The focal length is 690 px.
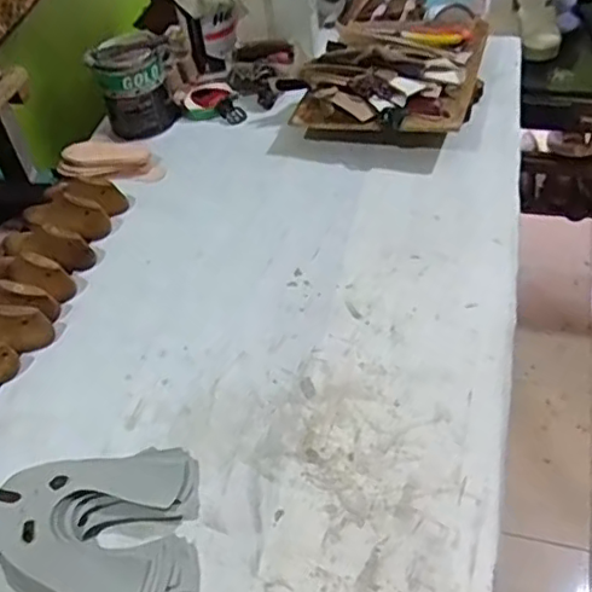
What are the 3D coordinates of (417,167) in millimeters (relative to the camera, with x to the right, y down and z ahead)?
(182, -192, 1043)

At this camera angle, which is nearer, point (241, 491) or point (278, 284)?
point (241, 491)

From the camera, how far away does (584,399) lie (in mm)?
1630

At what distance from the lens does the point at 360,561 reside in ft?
2.073

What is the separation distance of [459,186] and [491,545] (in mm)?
555

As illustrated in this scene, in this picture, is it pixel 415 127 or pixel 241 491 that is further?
pixel 415 127

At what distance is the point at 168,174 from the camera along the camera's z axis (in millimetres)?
1084

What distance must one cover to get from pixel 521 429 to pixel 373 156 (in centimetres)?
84.7

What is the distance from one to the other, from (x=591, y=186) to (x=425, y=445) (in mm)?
1195

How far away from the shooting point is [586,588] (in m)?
1.371

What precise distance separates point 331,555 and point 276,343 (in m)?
0.273

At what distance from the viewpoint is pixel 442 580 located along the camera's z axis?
2.006ft

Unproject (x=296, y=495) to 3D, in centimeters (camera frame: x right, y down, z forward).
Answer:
(0.1, 20.1, 68.6)

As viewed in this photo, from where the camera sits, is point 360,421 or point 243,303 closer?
point 360,421

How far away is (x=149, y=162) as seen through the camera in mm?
1105

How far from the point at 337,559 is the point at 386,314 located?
31.7cm

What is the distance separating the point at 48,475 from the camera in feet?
2.249

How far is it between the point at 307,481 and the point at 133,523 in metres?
0.177

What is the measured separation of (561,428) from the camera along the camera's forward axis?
5.214 ft

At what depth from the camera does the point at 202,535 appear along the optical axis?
0.667 m

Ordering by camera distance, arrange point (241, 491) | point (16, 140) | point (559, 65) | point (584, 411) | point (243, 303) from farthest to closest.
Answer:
1. point (584, 411)
2. point (559, 65)
3. point (16, 140)
4. point (243, 303)
5. point (241, 491)

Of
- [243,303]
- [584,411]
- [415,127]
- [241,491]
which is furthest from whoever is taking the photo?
[584,411]

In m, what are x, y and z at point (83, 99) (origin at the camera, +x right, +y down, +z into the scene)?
(-0.551, -0.509, 1.849)
